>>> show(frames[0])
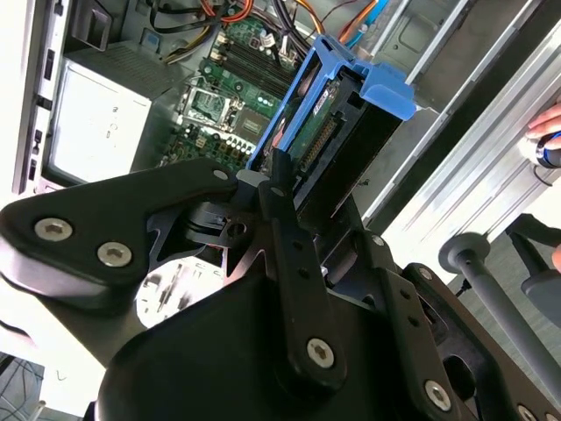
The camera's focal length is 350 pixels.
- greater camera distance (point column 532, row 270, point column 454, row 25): point column 532, row 270
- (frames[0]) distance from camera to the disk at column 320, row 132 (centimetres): 13.1
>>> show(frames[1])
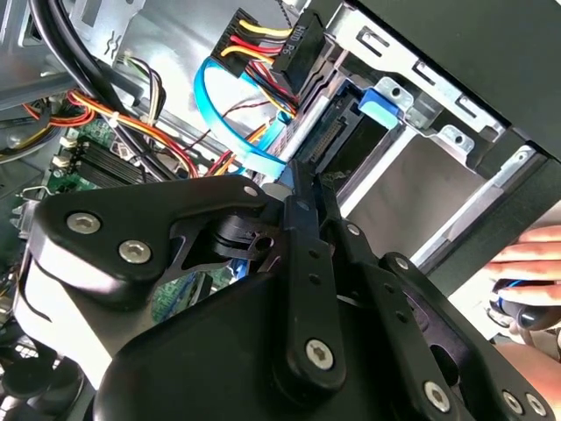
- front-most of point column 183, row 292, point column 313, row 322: point column 313, row 322
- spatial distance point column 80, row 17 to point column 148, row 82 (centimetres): 7.4
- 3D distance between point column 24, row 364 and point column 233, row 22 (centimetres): 34.3
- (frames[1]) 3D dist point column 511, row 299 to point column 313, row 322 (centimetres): 36.9
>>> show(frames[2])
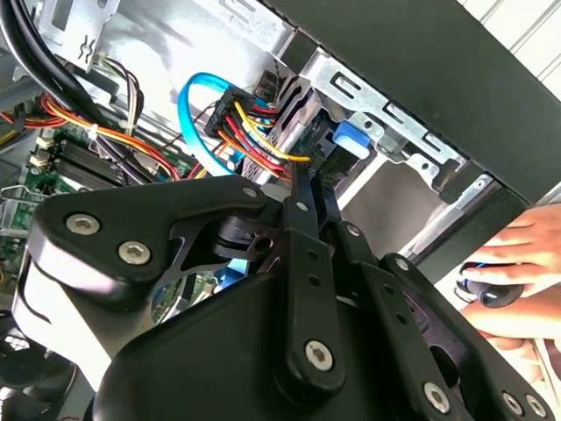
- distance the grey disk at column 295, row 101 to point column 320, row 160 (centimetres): 5.1
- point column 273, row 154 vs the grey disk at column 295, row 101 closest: point column 273, row 154
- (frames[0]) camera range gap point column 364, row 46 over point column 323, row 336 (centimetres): 27.7
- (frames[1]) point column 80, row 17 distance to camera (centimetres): 21.8
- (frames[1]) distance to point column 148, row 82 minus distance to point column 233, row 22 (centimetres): 14.9
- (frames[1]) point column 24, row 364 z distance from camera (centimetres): 30.7
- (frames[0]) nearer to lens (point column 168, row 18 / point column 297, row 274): point column 297, row 274
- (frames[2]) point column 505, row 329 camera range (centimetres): 45.7
